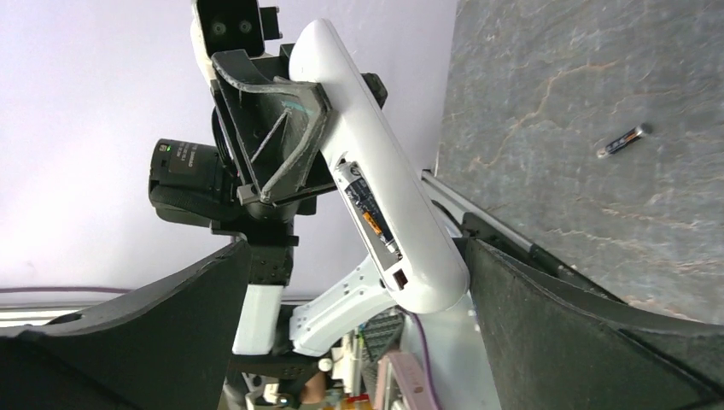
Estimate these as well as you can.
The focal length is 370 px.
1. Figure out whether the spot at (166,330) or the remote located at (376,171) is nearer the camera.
spot at (166,330)
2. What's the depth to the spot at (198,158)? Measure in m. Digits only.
0.286
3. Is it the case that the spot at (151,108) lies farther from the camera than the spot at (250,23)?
yes
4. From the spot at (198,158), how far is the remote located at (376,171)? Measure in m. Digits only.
0.193
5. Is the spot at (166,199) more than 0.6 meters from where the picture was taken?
no
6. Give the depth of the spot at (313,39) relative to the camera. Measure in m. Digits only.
0.168
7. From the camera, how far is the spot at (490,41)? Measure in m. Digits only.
0.495
